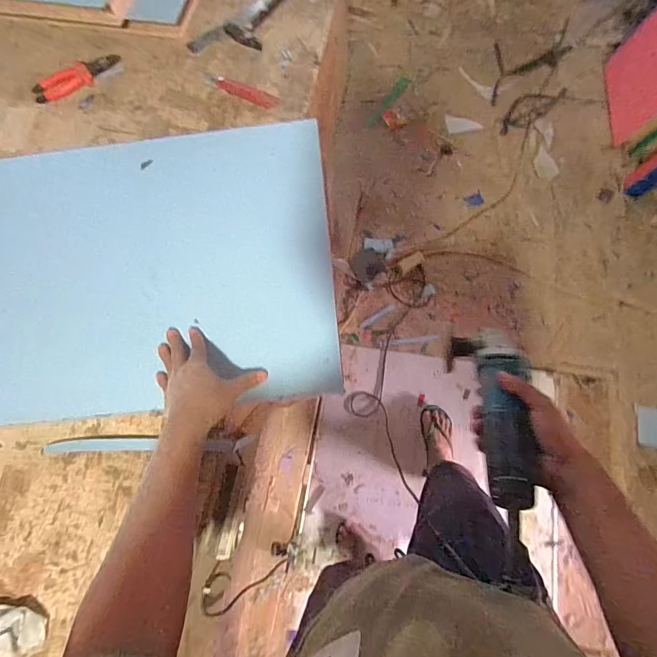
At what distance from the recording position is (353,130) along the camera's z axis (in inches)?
68.34

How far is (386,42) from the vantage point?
5.950 ft

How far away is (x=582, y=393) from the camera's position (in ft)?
4.243

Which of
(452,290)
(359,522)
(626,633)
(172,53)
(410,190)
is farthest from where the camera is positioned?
(410,190)

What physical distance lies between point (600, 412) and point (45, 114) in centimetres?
167.8

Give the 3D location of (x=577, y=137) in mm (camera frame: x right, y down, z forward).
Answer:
(1005, -767, 1566)

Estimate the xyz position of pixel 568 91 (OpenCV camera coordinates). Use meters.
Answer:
(1.017, -1.004, 1.640)

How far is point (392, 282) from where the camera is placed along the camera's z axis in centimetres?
148.7

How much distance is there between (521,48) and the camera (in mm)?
1683

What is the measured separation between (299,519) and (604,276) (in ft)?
4.479

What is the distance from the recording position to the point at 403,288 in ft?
4.846

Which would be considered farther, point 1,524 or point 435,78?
point 435,78

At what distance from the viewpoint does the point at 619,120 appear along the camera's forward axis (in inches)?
58.95

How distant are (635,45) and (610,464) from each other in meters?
1.491

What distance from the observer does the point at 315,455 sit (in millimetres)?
1370

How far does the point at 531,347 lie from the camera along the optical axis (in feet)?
4.554

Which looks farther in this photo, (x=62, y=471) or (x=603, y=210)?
(x=603, y=210)

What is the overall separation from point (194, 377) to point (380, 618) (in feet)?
1.154

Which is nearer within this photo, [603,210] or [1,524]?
[1,524]

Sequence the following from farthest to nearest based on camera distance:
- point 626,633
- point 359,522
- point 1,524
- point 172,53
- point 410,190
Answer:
point 410,190 > point 359,522 > point 172,53 > point 1,524 > point 626,633

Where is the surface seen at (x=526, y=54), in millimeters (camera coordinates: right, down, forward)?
(861, -1193, 1682)

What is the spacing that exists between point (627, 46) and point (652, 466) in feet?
4.996

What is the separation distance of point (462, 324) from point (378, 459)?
1.887 ft
